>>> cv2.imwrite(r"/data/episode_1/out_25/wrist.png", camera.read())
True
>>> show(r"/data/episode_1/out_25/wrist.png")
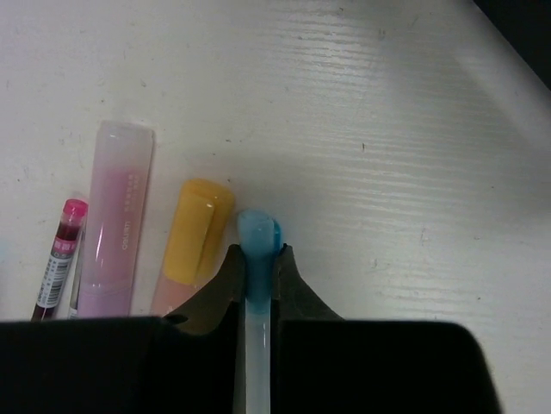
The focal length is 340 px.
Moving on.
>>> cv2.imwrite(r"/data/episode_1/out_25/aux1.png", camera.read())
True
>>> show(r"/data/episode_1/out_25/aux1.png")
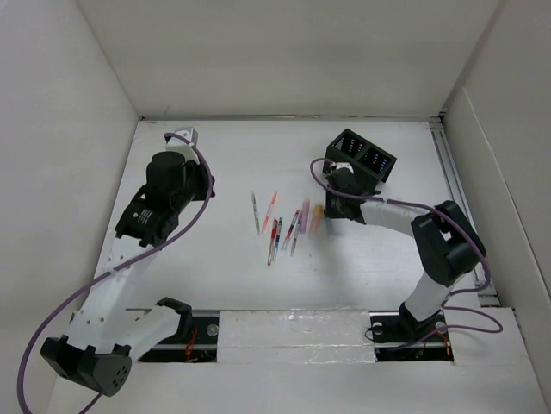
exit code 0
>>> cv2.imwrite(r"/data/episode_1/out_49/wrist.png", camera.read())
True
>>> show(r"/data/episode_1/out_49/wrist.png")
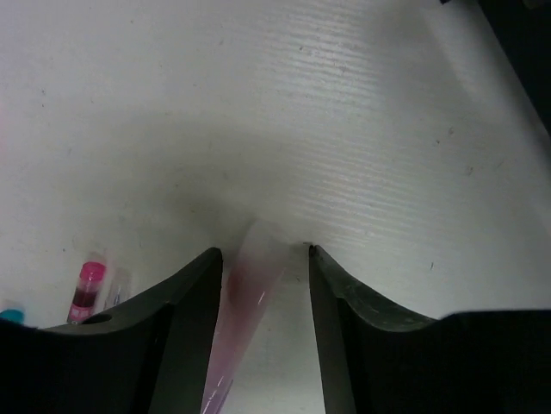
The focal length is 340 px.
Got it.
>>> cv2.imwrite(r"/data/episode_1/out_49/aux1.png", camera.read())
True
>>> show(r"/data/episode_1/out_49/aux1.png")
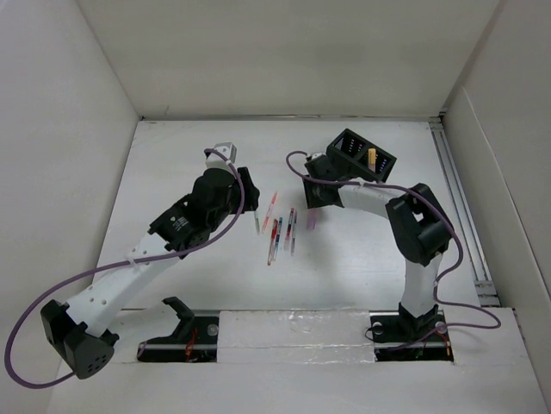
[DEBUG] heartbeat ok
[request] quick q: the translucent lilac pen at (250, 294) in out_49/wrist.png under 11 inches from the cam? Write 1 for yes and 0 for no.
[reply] 1
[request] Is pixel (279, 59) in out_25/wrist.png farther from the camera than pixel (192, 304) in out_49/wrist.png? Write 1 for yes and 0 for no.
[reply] 1
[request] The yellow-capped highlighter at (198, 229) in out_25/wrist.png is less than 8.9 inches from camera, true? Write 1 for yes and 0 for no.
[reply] 1
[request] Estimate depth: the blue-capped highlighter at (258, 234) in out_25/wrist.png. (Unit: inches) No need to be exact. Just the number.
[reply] 5
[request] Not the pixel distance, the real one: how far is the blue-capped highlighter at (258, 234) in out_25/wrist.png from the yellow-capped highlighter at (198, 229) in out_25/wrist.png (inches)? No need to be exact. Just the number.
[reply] 1
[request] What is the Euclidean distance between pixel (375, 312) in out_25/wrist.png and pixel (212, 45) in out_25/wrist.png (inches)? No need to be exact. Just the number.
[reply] 5
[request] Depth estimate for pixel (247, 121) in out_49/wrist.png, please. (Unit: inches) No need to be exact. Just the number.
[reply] 5
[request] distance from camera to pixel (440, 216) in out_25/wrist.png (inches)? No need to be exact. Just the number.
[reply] 6
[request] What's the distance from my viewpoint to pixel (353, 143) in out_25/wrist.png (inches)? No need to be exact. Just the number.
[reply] 6
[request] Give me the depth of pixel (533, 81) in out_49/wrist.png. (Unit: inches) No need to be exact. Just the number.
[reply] 4
